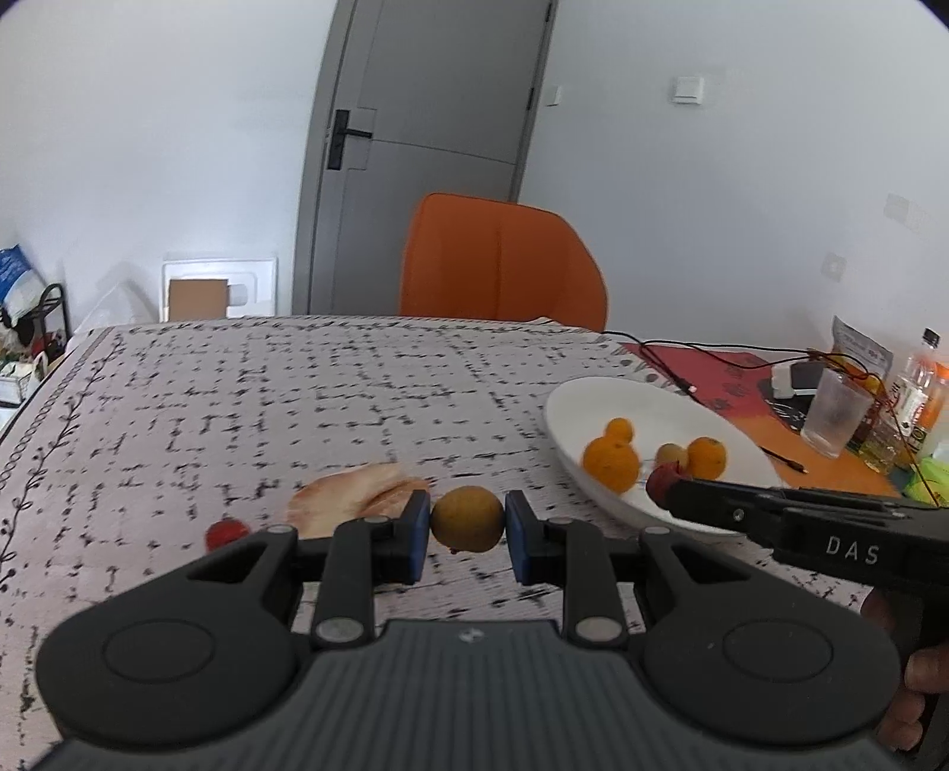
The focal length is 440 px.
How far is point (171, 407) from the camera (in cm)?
28.8
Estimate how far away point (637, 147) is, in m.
1.115
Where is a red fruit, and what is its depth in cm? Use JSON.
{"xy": [222, 531], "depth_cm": 18.5}
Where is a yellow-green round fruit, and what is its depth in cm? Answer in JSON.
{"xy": [466, 515], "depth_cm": 13.0}
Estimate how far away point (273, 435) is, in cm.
28.5
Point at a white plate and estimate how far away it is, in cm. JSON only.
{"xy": [578, 410], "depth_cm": 35.7}
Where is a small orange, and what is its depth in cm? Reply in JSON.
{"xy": [611, 461], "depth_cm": 28.2}
